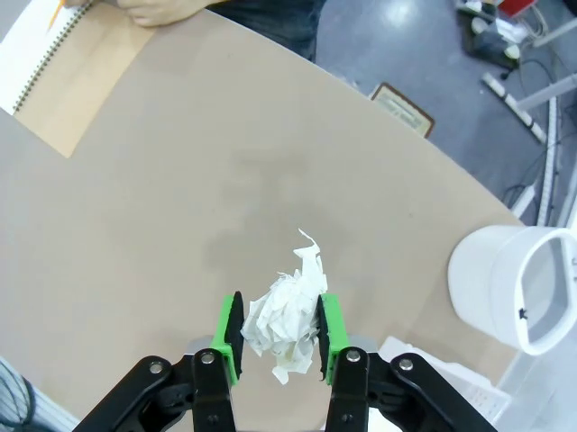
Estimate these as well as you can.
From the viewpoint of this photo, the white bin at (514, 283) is 26 centimeters away.
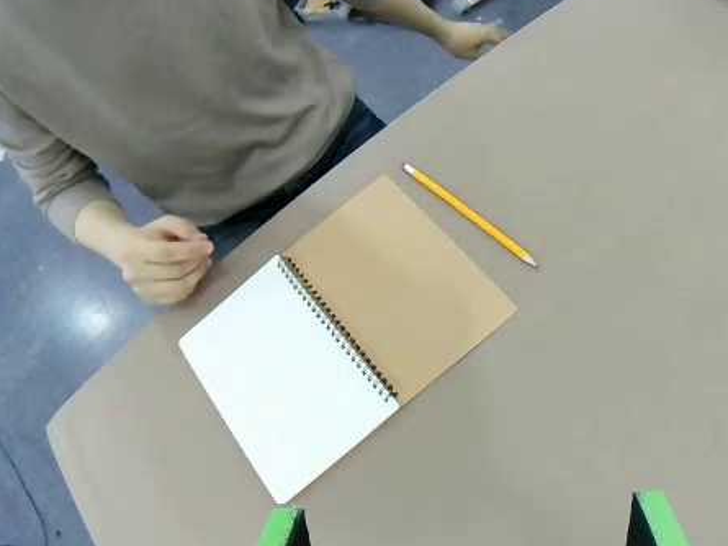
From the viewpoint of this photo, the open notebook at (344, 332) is 55 centimeters away.
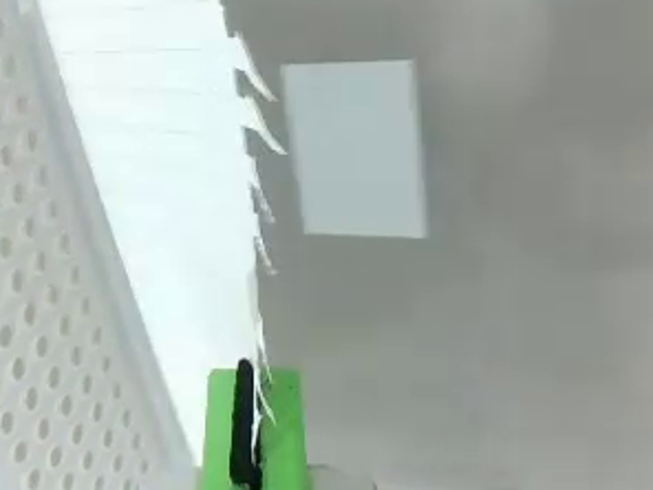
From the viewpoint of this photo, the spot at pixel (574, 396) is 23 centimeters away.
